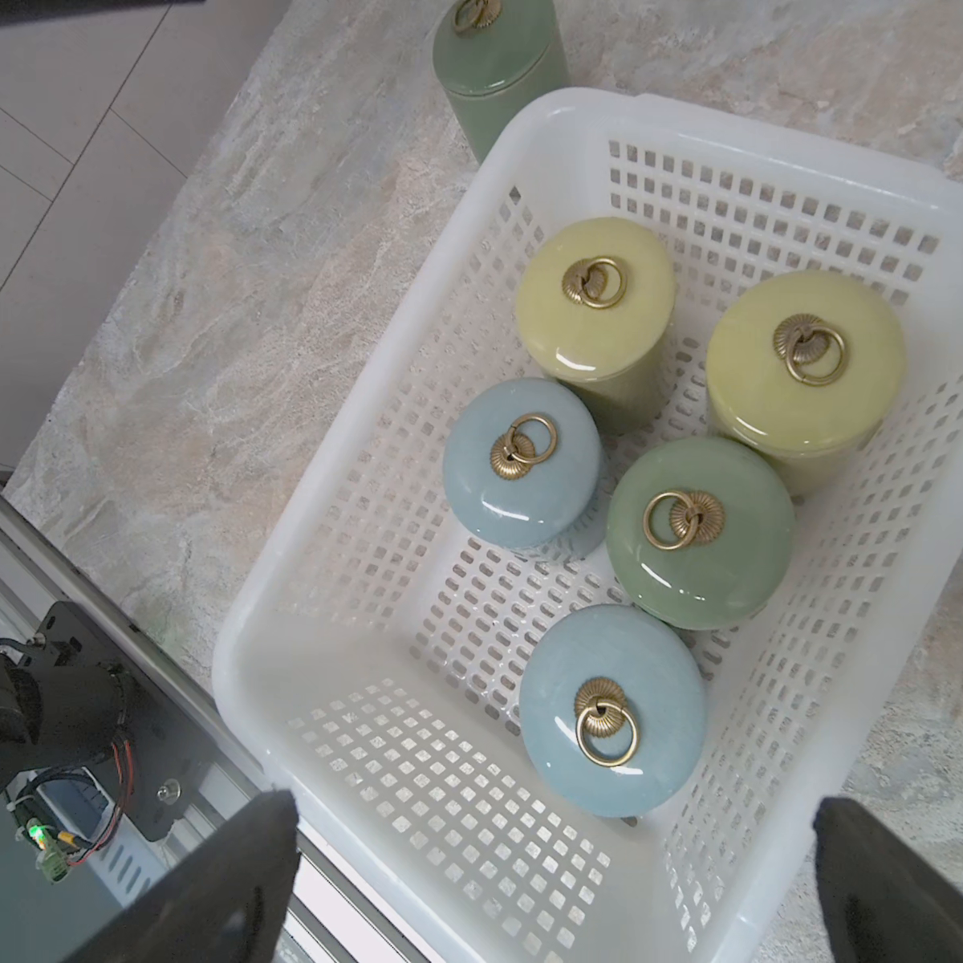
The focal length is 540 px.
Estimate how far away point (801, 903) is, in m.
0.28
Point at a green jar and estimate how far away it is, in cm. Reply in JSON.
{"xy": [497, 51], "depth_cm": 32.4}
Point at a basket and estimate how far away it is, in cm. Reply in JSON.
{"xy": [385, 627], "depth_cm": 35.7}
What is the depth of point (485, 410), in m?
0.28
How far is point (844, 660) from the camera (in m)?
0.21
